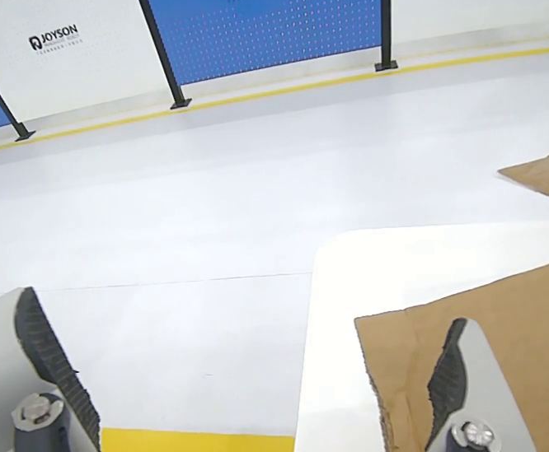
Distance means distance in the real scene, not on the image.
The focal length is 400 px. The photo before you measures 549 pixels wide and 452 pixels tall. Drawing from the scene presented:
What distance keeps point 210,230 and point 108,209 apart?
65.0 centimetres

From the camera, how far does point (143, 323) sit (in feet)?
4.320

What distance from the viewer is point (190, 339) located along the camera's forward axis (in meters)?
1.230

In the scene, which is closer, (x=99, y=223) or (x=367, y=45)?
(x=99, y=223)

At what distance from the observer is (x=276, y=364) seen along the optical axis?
1109 mm

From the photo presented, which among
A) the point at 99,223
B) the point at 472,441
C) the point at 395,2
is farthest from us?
the point at 395,2

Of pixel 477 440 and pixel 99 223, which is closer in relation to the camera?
pixel 477 440

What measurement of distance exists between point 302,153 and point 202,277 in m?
0.906

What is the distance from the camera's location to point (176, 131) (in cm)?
261.2

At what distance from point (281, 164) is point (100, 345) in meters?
1.199

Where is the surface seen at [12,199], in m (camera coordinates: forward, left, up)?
(2.315, 1.566, 0.171)

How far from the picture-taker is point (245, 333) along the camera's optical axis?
3.993ft

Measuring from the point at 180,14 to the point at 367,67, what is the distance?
4.049ft

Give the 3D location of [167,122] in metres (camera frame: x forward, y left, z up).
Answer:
(2.783, 0.719, 0.692)

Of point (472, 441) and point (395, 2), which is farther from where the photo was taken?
point (395, 2)

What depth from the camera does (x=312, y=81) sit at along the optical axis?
9.270 feet

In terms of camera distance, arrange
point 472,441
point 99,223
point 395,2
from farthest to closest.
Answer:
point 395,2 > point 99,223 > point 472,441

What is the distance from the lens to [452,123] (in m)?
2.032

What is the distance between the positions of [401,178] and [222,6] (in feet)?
5.457

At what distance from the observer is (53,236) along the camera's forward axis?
188.5cm

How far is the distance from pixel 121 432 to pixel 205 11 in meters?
2.499

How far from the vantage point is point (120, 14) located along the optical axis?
266.9cm

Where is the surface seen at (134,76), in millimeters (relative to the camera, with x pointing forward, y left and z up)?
(2893, 970, 1033)
